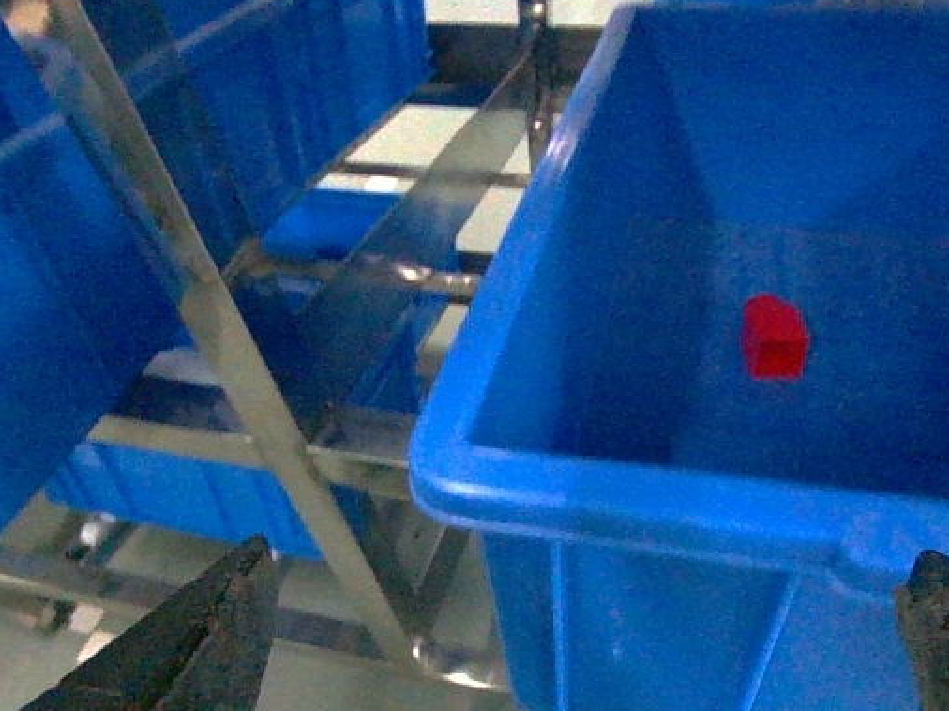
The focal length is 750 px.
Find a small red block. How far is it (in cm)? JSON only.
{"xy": [775, 336], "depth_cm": 46.5}
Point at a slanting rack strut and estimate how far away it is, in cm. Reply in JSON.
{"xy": [190, 286], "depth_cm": 36.2}
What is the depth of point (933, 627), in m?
0.09
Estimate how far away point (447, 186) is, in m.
0.69
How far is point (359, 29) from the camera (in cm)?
80.0
